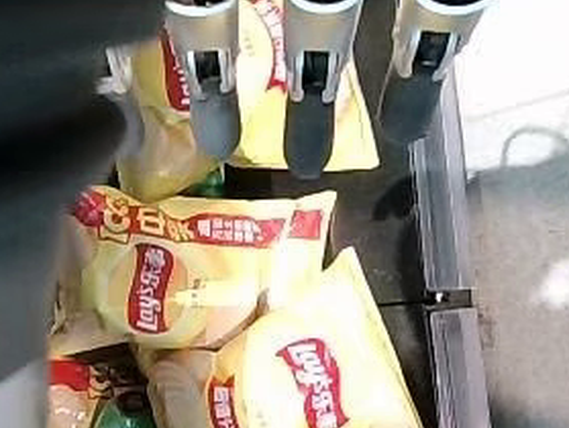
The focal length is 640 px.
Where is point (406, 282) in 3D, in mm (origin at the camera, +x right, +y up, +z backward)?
(94, -54, -511)

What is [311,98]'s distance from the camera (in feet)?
0.612

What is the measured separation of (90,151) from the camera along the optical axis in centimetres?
5.9

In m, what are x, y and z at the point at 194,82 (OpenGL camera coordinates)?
(-0.024, 0.035, -0.176)

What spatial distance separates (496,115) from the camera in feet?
2.043

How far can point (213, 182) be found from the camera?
1.707ft

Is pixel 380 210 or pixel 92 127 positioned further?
pixel 380 210

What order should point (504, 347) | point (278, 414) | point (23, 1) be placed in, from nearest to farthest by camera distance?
point (23, 1) < point (278, 414) < point (504, 347)

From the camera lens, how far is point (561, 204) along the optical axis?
59.8 cm

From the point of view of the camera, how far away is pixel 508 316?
1.978ft

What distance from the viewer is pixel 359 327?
483mm

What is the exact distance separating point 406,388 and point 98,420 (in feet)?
0.786

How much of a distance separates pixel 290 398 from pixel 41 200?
0.406 m

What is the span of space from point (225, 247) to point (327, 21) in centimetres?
33.2

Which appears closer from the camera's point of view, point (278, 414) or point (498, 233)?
point (278, 414)

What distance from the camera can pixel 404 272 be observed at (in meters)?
0.513

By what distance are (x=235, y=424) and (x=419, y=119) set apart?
305 mm

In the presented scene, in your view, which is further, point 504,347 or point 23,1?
point 504,347

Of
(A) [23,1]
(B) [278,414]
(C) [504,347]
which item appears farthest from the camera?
(C) [504,347]

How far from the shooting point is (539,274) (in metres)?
0.599

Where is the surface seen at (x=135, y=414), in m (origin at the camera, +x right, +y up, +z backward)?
(-0.116, -0.157, -0.480)

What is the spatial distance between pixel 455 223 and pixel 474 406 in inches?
5.49

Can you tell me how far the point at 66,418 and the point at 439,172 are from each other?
34.6 centimetres
